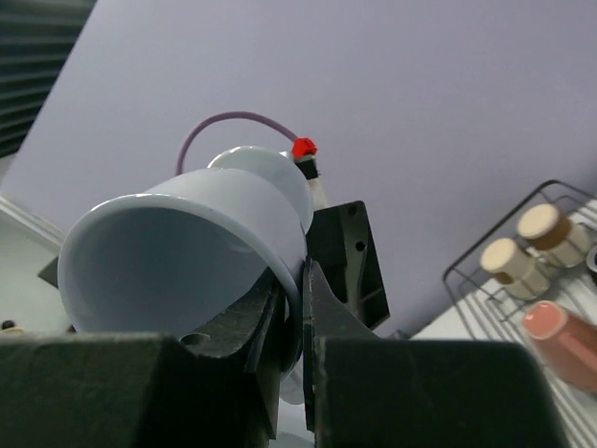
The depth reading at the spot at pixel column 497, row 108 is 640 millimeters.
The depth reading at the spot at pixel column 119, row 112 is 692 millimeters.
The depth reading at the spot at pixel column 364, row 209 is 309 millimeters.
